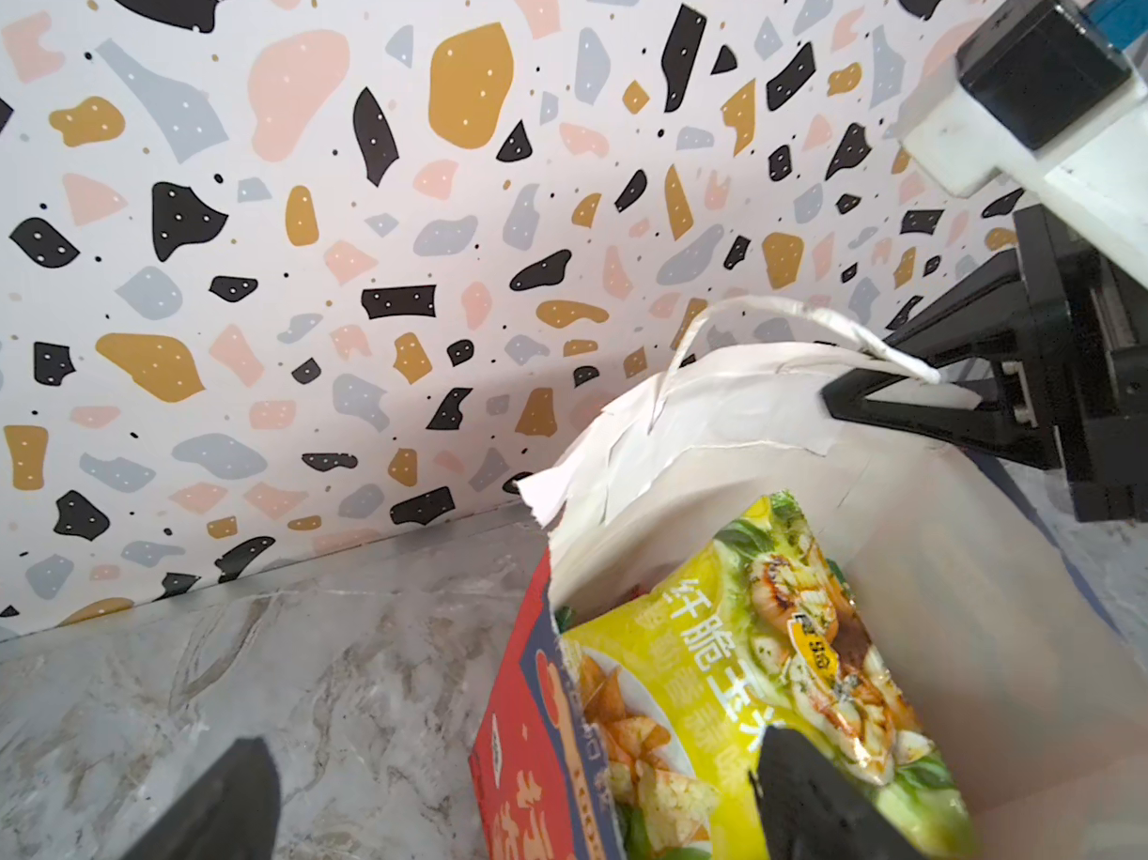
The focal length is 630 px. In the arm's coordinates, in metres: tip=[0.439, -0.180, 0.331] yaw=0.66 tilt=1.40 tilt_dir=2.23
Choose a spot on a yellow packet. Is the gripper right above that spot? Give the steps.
Yellow packet: pixel (754, 660)
Where the gripper would land: below the image
Gap right in the image ~ 0.102 m
Gap up in the image ~ 0.103 m
Image right, in the arm's axes = (cos(yaw), sin(yaw)) = (cos(0.66), sin(0.66)) = (0.790, 0.613)
Image up, in the arm's axes = (-sin(yaw), cos(yaw)) = (-0.613, 0.790)
Move = gap right * image right + gap up * image up = 0.102 * (0.790, 0.613) + 0.103 * (-0.613, 0.790) = (0.017, 0.144) m
Goal = tip + move = (0.439, -0.180) + (0.017, 0.144) = (0.456, -0.036) m
Length of the move = sqrt(0.017**2 + 0.144**2) = 0.145 m
Lined up (within 0.02 m)? 0.145 >= 0.02, so no
